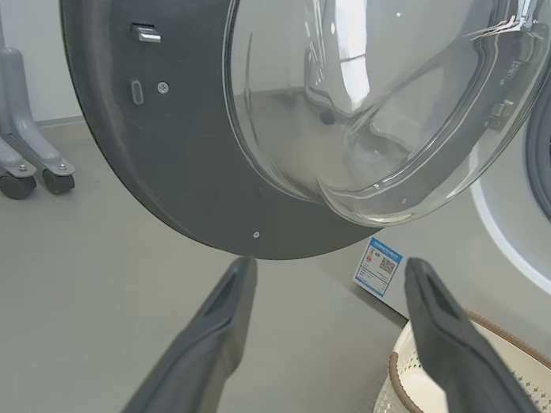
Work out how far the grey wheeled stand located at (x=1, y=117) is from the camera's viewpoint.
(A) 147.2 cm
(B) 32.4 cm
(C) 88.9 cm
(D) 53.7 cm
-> (C) 88.9 cm
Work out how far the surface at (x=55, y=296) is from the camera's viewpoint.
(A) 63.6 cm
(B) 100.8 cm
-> (A) 63.6 cm
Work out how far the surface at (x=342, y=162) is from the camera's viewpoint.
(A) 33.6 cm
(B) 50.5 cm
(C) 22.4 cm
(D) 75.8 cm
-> (A) 33.6 cm
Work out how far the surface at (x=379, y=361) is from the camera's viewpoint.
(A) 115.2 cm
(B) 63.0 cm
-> (B) 63.0 cm
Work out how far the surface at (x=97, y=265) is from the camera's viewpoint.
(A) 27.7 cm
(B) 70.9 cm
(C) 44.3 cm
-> (B) 70.9 cm
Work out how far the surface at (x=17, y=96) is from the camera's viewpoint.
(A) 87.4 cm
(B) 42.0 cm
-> (A) 87.4 cm
